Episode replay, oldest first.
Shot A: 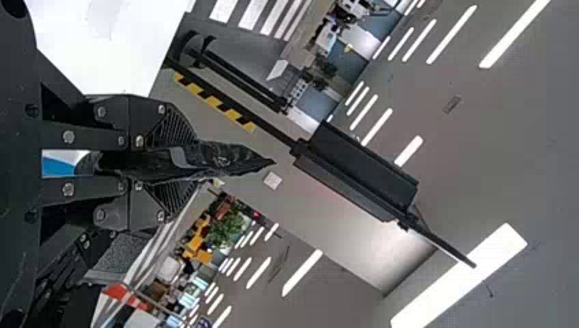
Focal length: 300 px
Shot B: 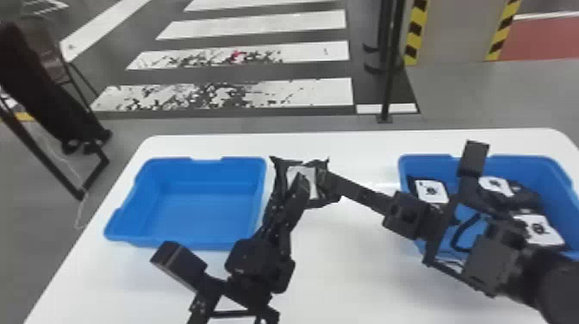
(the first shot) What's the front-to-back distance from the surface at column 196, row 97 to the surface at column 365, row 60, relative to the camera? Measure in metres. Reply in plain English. That's about 8.77 m.
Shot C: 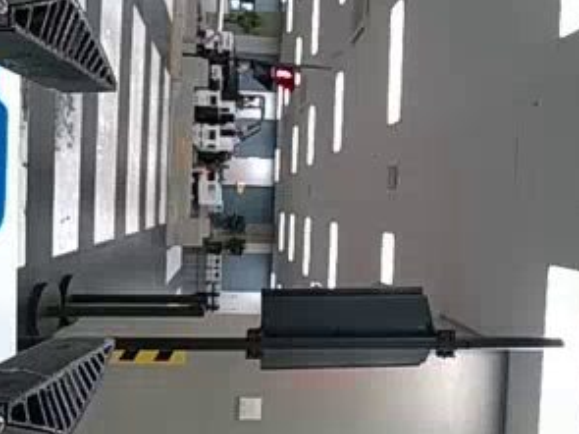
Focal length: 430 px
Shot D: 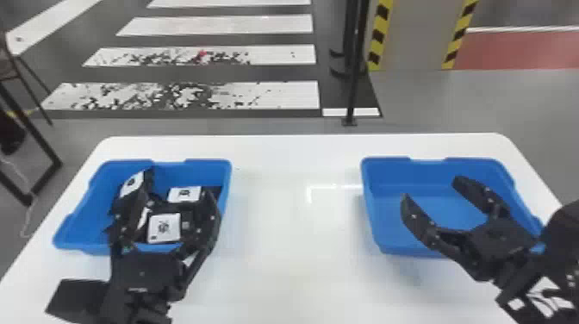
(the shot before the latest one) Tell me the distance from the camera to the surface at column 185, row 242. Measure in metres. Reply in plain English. Roughly 6.76 m.
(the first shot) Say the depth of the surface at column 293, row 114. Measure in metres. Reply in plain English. Its depth is about 11.90 m.
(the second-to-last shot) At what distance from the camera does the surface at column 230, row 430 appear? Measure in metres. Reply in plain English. It's 2.29 m away.
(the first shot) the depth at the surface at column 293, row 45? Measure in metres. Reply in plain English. 6.36 m from the camera.
